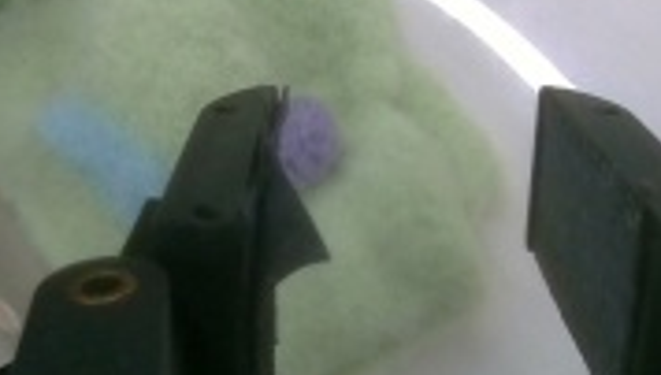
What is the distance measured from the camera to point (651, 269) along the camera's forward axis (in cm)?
7.2

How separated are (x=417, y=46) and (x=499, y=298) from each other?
0.06 m

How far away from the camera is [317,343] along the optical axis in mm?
131

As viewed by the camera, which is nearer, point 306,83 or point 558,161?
point 558,161

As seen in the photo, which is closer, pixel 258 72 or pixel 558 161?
pixel 558 161

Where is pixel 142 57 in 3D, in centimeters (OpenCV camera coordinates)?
(-2.9, -2.0, 12.4)

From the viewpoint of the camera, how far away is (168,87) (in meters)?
0.12

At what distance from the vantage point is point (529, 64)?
169 mm

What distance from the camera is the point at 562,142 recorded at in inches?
3.62

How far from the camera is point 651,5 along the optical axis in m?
0.17

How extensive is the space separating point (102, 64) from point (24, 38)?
0.02 m

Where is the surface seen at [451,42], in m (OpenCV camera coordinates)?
(0.026, -0.032, 0.174)

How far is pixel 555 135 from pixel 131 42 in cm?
6.6

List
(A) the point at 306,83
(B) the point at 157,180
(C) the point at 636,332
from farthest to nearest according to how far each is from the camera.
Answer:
1. (A) the point at 306,83
2. (B) the point at 157,180
3. (C) the point at 636,332

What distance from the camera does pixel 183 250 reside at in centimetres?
7.2

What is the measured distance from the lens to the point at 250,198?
0.08m

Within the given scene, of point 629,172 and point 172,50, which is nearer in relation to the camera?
point 629,172

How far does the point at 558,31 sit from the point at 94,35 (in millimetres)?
97

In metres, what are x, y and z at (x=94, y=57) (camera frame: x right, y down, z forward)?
(-0.037, -0.021, 0.126)

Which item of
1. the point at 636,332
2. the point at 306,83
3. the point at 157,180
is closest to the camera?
the point at 636,332

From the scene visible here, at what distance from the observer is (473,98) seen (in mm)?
171

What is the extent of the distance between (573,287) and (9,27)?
0.10 m

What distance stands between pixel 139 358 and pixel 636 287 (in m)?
0.04
